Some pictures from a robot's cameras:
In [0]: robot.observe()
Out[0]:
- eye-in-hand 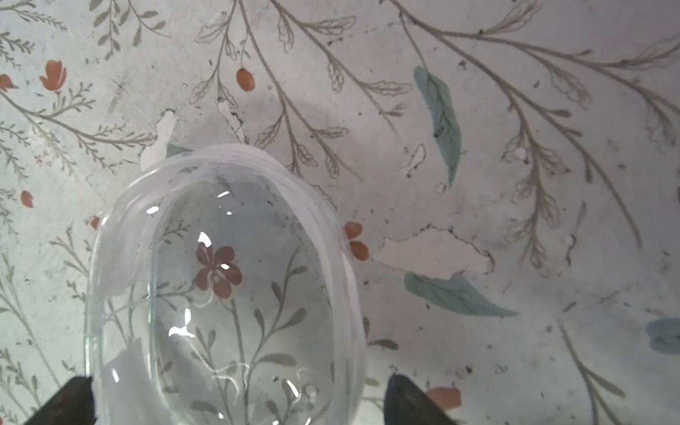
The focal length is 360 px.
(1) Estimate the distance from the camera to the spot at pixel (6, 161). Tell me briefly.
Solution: Somewhere near 12.1 centimetres.
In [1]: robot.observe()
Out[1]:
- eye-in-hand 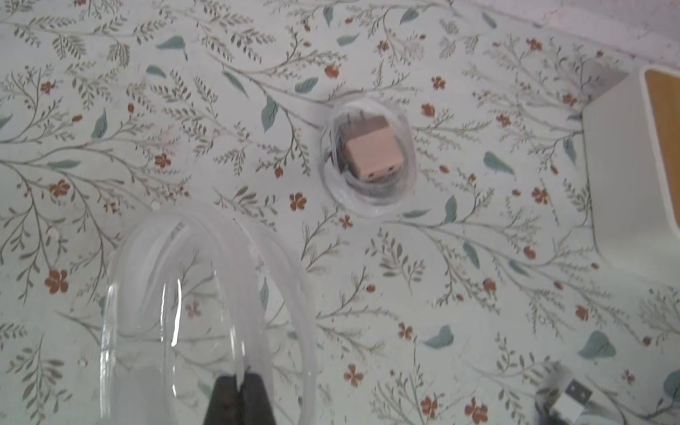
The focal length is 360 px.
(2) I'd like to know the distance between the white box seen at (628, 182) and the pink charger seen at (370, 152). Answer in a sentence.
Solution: It's about 22.4 centimetres.
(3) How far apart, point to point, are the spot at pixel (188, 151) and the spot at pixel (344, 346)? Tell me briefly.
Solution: Around 20.2 centimetres, point to point.
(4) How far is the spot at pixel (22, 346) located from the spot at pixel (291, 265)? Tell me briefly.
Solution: Estimated: 20.5 centimetres.
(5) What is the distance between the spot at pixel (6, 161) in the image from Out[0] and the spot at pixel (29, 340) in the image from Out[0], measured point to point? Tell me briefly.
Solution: Somewhere around 7.1 centimetres.
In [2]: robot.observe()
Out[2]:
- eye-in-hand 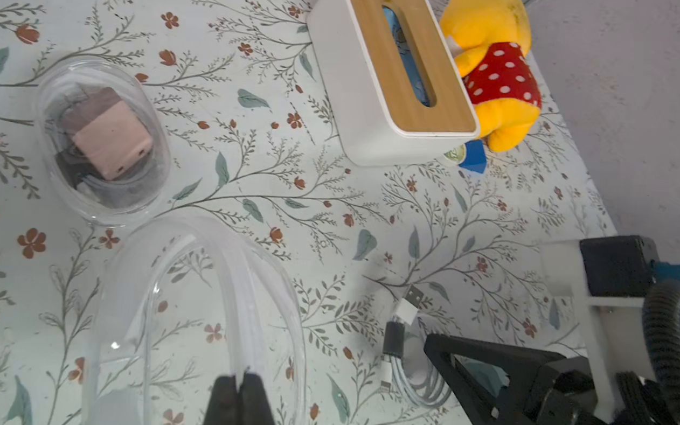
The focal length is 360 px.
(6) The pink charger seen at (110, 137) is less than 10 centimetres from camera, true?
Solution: no
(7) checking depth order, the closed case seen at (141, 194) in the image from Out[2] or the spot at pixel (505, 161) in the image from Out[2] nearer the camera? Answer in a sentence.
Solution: Pretty sure it's the closed case seen at (141, 194) in the image from Out[2].
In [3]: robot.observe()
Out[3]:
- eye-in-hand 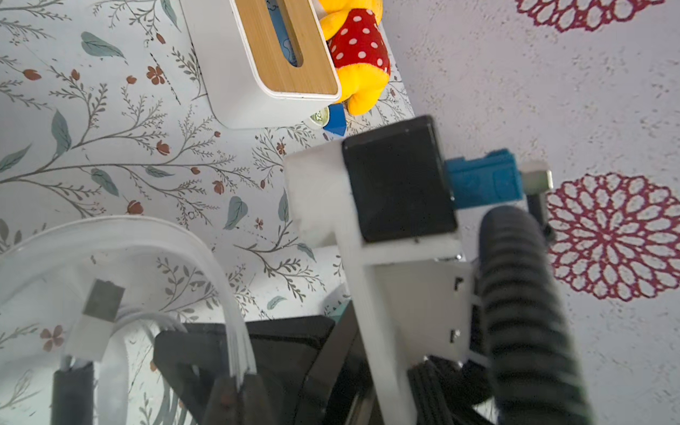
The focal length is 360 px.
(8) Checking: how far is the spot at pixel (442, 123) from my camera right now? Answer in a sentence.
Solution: It's roughly 72.6 centimetres from the lens.
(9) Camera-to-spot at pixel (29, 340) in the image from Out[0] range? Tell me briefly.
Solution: Depth: 12.7 centimetres.
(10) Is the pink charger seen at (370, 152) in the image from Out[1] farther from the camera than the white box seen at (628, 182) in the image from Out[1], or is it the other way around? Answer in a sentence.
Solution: The white box sits farther back.
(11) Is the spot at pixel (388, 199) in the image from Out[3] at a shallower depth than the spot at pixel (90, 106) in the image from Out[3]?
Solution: yes
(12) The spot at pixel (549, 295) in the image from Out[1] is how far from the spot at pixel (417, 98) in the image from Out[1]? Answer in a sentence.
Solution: They're about 20.3 centimetres apart.
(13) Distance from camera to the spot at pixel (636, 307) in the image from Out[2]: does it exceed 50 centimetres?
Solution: no
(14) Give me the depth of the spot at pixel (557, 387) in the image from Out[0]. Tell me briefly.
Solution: 12.5 centimetres from the camera.
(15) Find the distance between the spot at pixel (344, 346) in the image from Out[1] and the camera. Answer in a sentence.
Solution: I'd say 29.0 centimetres.
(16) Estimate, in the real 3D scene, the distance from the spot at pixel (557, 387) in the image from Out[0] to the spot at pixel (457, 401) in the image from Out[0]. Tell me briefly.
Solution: 2.7 centimetres
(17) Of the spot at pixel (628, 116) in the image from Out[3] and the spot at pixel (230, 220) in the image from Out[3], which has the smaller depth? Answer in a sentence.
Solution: The spot at pixel (230, 220) in the image from Out[3] is nearer the lens.
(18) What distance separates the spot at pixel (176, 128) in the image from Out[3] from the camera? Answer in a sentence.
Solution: It's about 25.4 centimetres away.
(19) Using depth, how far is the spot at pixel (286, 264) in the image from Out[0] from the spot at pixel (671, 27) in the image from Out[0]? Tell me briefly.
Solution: Straight line: 12.0 centimetres.
